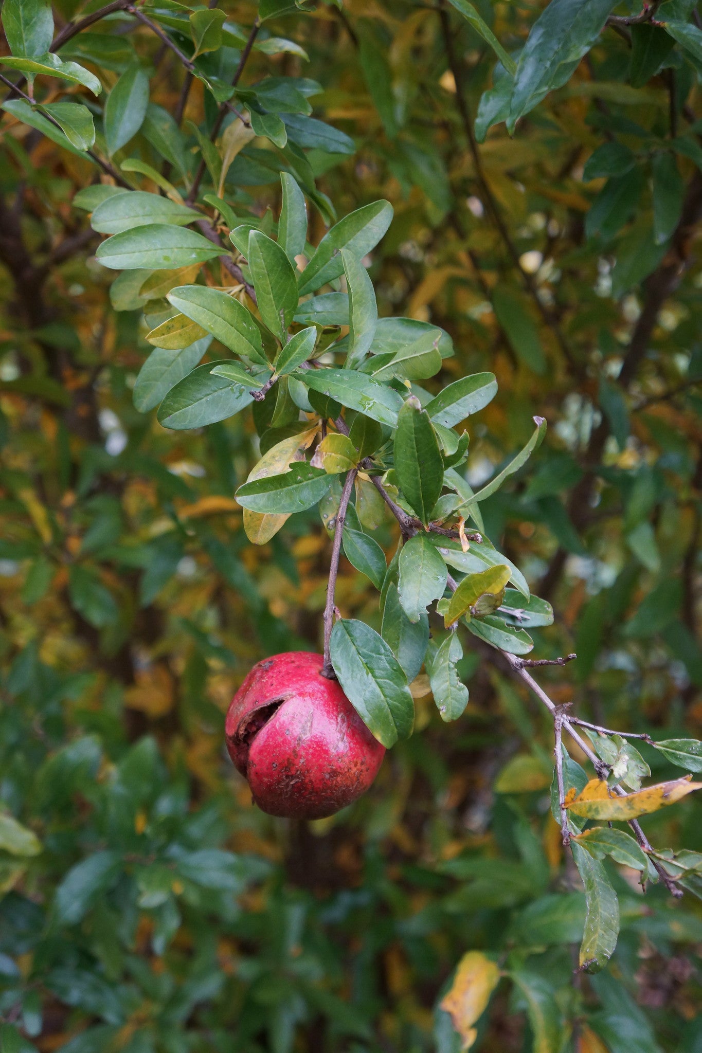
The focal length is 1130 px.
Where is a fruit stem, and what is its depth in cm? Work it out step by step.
Position in the image: (333, 574)
Endpoints: (324, 675), (352, 469)
Apparent size = sqrt((352 - 324)^2 + (675 - 469)^2) = 208 px
True size ≈ 8.6 cm
Distance from the camera = focal length * true size / apparent size = 1130 * 8.6 / 208 = 46.7 cm
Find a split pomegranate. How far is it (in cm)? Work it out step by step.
Position in the image: (299, 739)
Endpoints: (259, 664), (339, 809)
Apparent size = sqrt((339 - 259)^2 + (809 - 664)^2) = 166 px
True size ≈ 7.0 cm
Distance from the camera = focal length * true size / apparent size = 1130 * 7.0 / 166 = 47.7 cm
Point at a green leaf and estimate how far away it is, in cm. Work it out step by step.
Position in the image: (373, 681)
Endpoints: (342, 619), (401, 738)
Apparent size = sqrt((401 - 342)^2 + (738 - 619)^2) = 133 px
True size ≈ 5.4 cm
Distance from the camera = focal length * true size / apparent size = 1130 * 5.4 / 133 = 45.9 cm
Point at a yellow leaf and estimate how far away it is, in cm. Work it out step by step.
Position in the image: (274, 467)
Endpoints: (252, 542), (298, 432)
Apparent size = sqrt((298 - 252)^2 + (542 - 432)^2) = 119 px
True size ≈ 5.3 cm
Distance from the camera = focal length * true size / apparent size = 1130 * 5.3 / 119 = 50.3 cm
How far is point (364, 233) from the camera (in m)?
0.528
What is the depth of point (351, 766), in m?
0.475
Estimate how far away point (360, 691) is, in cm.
45.6
